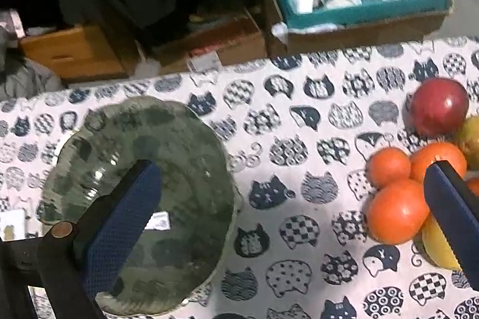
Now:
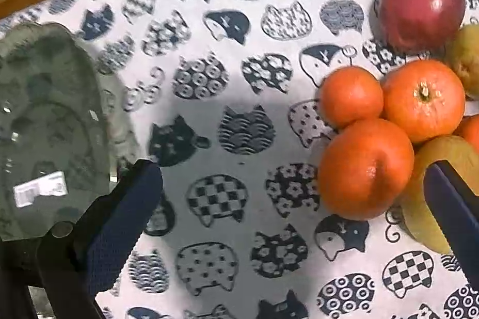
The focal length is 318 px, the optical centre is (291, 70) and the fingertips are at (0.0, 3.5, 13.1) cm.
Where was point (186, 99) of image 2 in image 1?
[280, 165]
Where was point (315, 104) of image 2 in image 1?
[365, 172]
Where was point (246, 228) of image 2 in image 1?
[318, 251]
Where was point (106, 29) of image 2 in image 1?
[209, 110]
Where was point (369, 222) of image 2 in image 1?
[400, 251]
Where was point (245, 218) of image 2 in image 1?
[317, 244]
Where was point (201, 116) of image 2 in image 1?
[290, 177]
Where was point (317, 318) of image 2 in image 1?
[363, 318]
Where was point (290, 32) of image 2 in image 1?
[348, 123]
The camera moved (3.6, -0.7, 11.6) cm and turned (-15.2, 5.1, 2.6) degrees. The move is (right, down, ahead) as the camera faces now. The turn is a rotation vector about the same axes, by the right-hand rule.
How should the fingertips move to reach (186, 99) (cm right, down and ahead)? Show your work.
Same point in image 1: (280, 165)
Lens distortion: small
With the camera's turn undone = (280, 165) rotated by (15.2, -5.1, -2.6) degrees = (255, 79)
Shift in x = 255 − 186 = 69 px
Pixels from centre = 255 − 291 = -36 px
Depth = (focal length × move right − pixels from centre × move ahead) / shift = (318 × 3.6 − (-36) × 11.6) / 69 = (1144.8 − (-417.6)) / 69 = 1562.4 / 69 = 22.6 cm
Right of the camera ≈ -7.7 cm
Down from the camera ≈ 2.2 cm
From the fingertips = (right, down, depth) − fingertips = (-7.7, 2.2, 22.6) − (0.0, 3.5, 13.1) = (-7.7, -1.3, 9.5) cm
Between the fingers? no
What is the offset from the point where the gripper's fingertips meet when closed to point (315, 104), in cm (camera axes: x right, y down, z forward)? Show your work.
Same point in image 1: (365, 172)
Lens distortion: too large to triangulate
Depth by eye ≈ 24.2 cm
Right of the camera = (x − centre x) × depth / focal length = (315 − 291) × 24.2 / 318 = 1.8 cm
Down from the camera = (y − centre y) × depth / focal length = (104 − 70) × 24.2 / 318 = 2.6 cm
From the fingertips = (right, down, depth) − fingertips = (1.8, 2.6, 24.2) − (0.0, 3.5, 13.1) = (1.8, -0.9, 11.1) cm
Between the fingers? no
